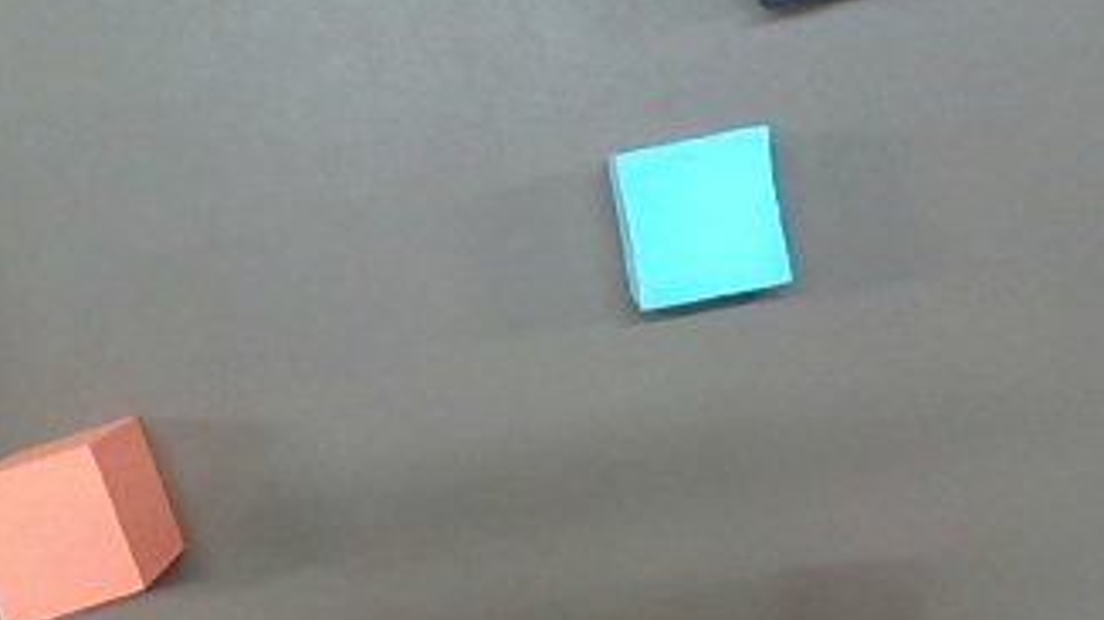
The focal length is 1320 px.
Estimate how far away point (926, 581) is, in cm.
59.2
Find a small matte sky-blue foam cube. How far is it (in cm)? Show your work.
Location: (699, 198)
Endpoints: (687, 141), (715, 298)
Apparent size = √((715 - 687)² + (298 - 141)²) = 159 px
Physical size ≈ 6.0 cm
Distance from the camera = focal length × physical size / apparent size = 1320 × 6.0 / 159 = 49.8 cm
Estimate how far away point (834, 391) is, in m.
0.574
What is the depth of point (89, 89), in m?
0.542
